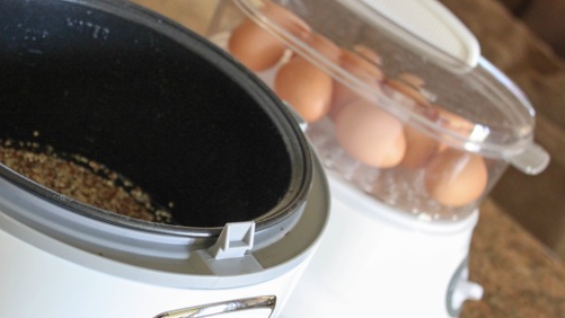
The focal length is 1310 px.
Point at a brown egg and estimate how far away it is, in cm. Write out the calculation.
Position in the image: (263, 40)
Endpoints: (235, 56), (298, 17)
Size in the image = √((298 - 235)² + (56 - 17)²) = 74 px
True size ≈ 5.9 cm
Depth = focal length · true size / size in the image = 1310 · 5.9 / 74 = 104.4 cm
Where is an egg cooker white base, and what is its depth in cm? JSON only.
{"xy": [380, 283], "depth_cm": 97.9}
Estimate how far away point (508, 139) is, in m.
1.044
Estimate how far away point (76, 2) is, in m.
0.827
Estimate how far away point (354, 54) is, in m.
1.019
